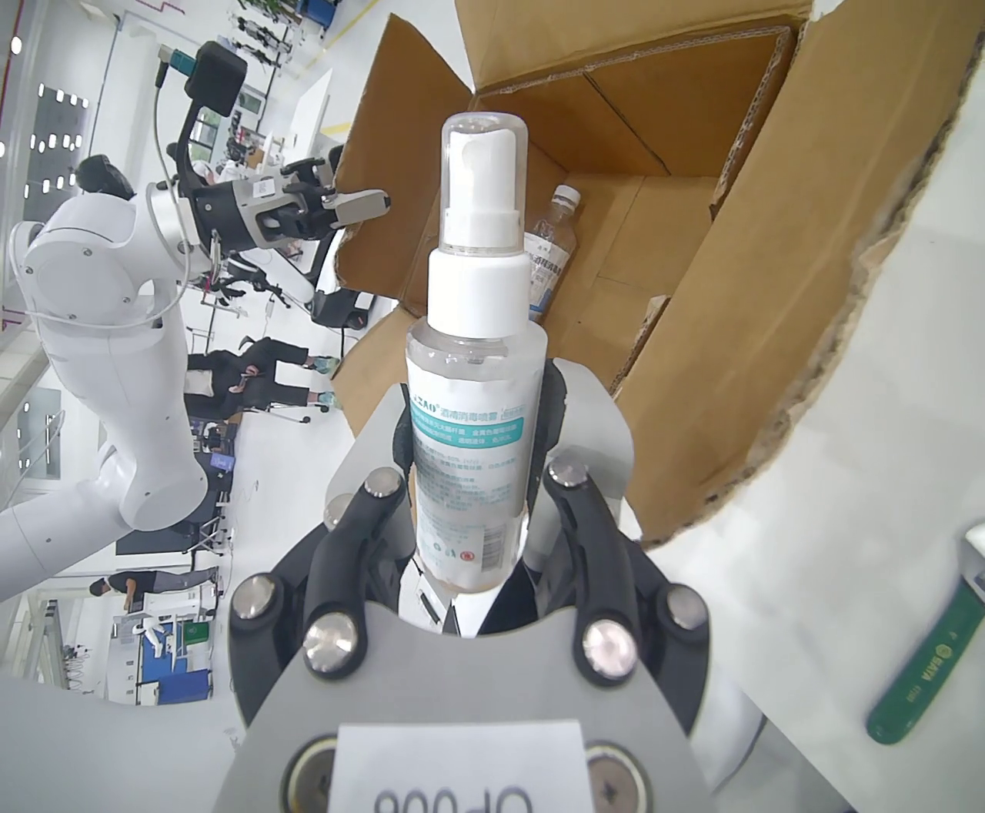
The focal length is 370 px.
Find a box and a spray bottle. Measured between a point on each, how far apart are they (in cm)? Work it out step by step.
Box: at (616, 115), depth ~ 29.1 cm
Spray bottle: at (469, 370), depth ~ 9.3 cm
Offset across the image ~ 24.9 cm
Depth offset = 29.1 - 9.3 = 19.8 cm
Total distance = sqrt(offset across the image**2 + depth offset**2) = sqrt(24.9**2 + 19.8**2) = 31.8 cm
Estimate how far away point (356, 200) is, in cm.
29.3
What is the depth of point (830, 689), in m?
0.214
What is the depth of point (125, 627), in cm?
415.9
